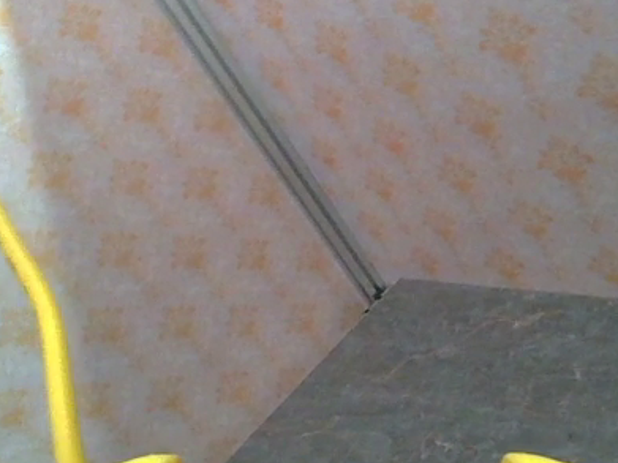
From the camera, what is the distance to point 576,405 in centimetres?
52.0

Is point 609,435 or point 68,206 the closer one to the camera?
point 609,435

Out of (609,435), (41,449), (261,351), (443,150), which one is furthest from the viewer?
(261,351)

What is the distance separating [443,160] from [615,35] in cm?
25.2

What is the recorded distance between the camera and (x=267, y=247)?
0.899 meters

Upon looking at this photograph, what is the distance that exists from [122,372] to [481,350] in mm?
449

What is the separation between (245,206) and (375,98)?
0.912 feet

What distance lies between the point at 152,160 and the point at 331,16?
312 mm

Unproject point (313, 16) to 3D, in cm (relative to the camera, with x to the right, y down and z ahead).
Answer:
(0.6, -23.2, 67.3)

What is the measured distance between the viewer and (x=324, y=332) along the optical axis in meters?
0.942

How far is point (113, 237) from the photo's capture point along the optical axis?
0.793 m

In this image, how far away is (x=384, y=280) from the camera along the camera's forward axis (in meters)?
0.951

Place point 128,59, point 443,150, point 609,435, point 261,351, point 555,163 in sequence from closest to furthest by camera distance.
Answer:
point 609,435
point 555,163
point 443,150
point 128,59
point 261,351

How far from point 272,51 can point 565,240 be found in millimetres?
414

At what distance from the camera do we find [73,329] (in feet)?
2.523

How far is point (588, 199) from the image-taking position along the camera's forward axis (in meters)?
0.555

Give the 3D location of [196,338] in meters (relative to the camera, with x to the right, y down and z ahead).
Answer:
(-0.152, 0.146, 0.845)

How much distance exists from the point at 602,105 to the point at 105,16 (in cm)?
60.3

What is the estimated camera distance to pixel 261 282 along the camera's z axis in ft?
2.928

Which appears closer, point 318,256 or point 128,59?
point 128,59

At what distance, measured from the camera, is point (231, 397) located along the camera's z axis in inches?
34.16

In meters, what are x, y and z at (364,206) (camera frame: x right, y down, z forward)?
(0.077, -0.035, 0.855)

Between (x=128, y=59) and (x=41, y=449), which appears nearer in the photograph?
(x=41, y=449)
